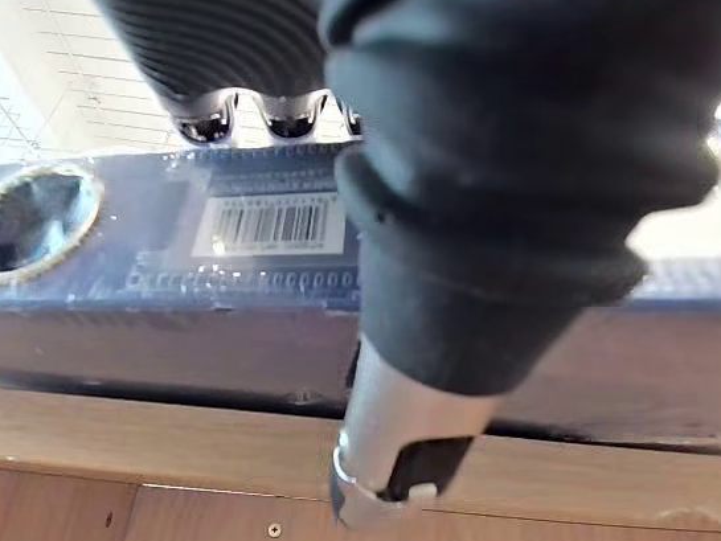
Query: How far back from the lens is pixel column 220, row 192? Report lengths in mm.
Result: About 107 millimeters from the camera.
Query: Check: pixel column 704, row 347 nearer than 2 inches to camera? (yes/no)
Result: No
